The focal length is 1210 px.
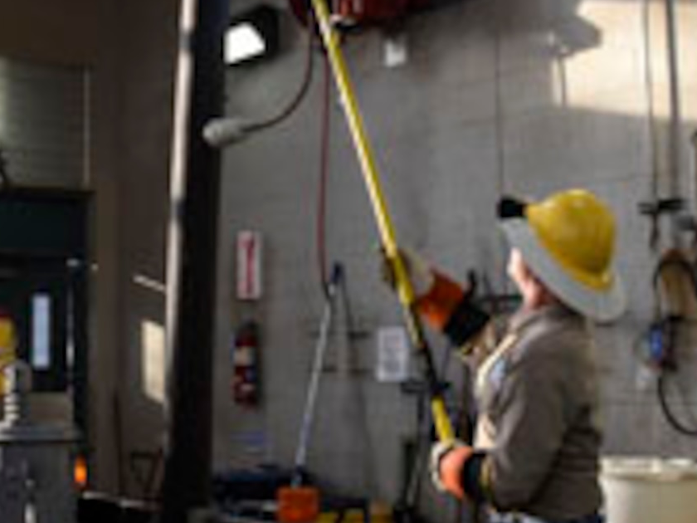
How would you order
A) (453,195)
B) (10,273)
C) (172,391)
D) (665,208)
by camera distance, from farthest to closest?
(10,273), (453,195), (665,208), (172,391)

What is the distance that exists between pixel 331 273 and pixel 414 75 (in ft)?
4.02

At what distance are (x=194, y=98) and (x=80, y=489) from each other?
52.7 inches

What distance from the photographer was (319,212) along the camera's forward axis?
708 cm

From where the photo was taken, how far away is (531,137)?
600 cm

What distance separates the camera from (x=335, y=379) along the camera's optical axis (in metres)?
6.90

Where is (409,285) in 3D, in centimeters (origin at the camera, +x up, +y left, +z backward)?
(-7, -17, -346)

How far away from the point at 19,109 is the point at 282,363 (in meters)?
2.75

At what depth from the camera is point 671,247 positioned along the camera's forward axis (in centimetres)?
536

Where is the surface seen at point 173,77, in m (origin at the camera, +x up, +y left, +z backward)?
(1.29, 1.23, -8.38)

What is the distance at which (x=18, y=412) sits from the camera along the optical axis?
131 inches

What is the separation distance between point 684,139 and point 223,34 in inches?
93.2

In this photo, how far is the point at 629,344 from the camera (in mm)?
5512

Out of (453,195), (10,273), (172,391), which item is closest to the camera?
(172,391)

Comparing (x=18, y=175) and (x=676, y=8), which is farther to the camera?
(x=18, y=175)

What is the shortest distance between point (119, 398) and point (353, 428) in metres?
2.45

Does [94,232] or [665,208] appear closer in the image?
[665,208]

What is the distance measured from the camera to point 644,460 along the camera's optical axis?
5149mm

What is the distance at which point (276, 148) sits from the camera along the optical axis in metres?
7.45

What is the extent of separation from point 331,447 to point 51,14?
388 centimetres

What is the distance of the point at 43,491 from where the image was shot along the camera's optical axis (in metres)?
3.29

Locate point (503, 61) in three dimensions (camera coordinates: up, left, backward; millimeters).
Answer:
(1003, -768, -6158)
